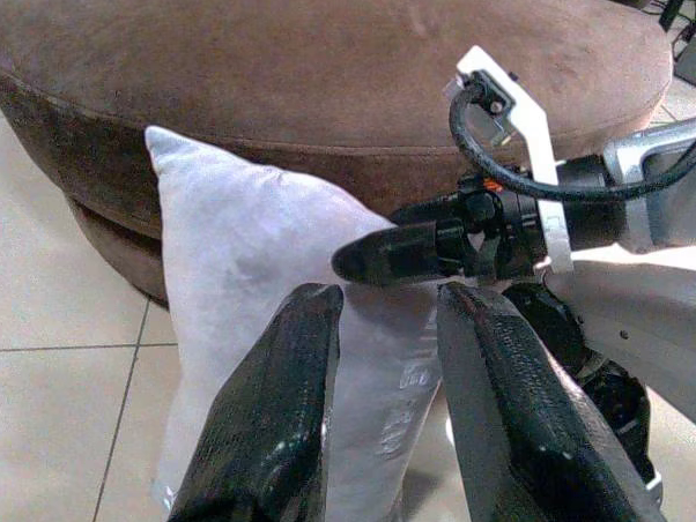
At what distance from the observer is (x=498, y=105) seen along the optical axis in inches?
8.09

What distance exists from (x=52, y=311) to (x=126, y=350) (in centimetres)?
13.6

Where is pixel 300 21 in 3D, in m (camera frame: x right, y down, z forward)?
(-0.041, -0.203, 0.395)

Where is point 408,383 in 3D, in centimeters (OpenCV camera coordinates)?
(4.1, 8.4, 31.9)

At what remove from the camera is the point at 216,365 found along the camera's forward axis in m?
0.339

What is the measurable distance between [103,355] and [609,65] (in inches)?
26.56

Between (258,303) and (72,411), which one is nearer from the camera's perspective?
(258,303)

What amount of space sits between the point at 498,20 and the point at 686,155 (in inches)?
12.30

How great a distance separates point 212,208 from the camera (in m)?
0.315

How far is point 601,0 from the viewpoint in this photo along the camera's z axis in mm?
555

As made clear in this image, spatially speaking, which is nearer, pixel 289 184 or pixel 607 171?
pixel 607 171

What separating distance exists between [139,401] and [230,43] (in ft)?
1.415

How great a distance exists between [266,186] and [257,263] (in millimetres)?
51

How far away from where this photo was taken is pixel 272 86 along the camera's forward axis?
36.8 centimetres

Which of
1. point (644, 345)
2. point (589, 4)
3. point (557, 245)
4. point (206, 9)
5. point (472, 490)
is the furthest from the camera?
point (589, 4)

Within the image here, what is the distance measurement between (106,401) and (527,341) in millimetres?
618

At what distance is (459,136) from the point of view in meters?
0.173

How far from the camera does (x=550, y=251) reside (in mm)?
211

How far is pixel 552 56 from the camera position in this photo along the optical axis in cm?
42.7

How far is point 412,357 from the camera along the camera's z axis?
0.307 meters

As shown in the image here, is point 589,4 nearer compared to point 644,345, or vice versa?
point 644,345

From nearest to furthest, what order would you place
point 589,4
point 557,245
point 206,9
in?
point 557,245, point 206,9, point 589,4

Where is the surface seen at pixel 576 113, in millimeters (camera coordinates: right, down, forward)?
(204, -132, 416)
